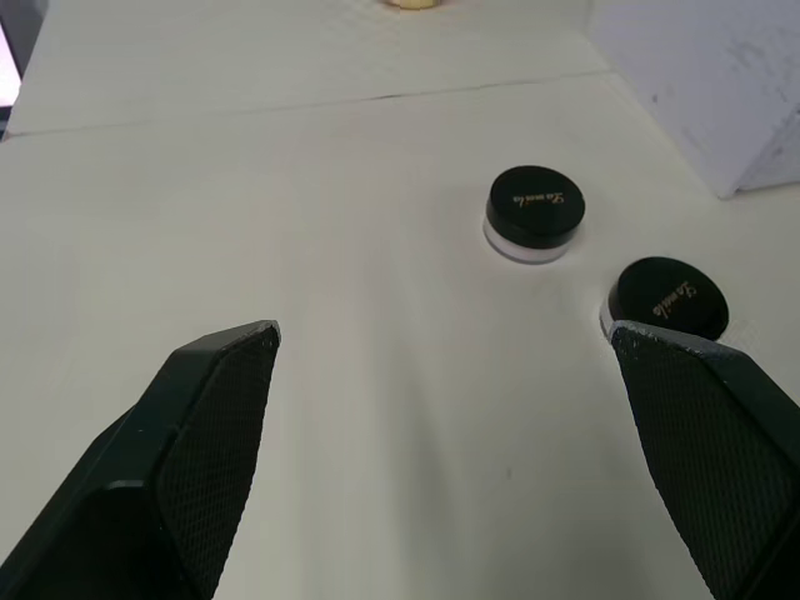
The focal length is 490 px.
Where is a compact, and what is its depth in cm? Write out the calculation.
Position in the image: (538, 206)
Edges: (509, 258), (554, 170)
Size in pixels = √((554 - 509)² + (258 - 170)²) = 99 px
Physical size ≈ 5.7 cm
Distance from the camera = focal length · physical size / size in pixels = 490 · 5.7 / 99 = 28.2 cm
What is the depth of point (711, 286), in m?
0.23
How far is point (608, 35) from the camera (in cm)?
36.5
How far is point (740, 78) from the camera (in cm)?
26.6
